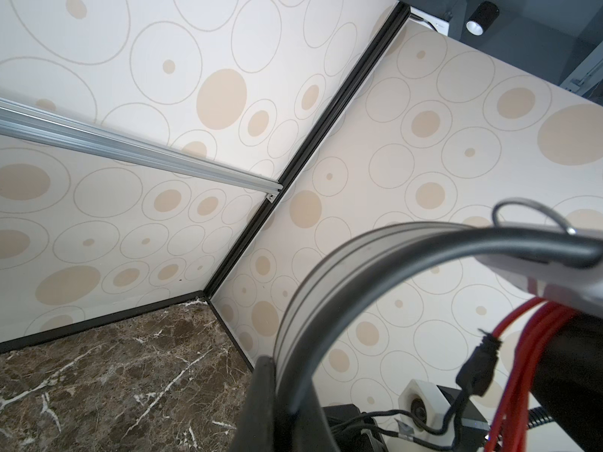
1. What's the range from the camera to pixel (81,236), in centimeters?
I'd say 42.2 cm.
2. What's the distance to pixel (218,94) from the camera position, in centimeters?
It's about 43.6 cm away.
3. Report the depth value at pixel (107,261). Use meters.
I'd estimate 0.499 m.
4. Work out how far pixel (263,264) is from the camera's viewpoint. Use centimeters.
Around 80.5 cm.
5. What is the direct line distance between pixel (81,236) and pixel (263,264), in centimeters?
Around 48.0 cm.
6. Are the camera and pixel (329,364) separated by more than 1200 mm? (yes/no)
no
